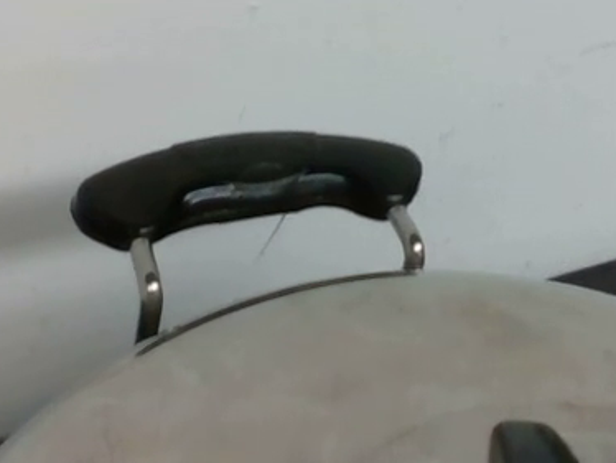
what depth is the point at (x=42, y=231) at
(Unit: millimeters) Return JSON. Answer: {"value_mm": 322}
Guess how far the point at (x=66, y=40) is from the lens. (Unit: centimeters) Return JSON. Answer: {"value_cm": 28.2}
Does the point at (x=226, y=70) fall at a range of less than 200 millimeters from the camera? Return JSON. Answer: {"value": false}
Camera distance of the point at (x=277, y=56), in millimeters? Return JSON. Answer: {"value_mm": 323}
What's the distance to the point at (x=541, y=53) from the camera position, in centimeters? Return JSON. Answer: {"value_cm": 39.1}
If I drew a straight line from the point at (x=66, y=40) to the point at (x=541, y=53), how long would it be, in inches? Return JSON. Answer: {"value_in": 7.6}
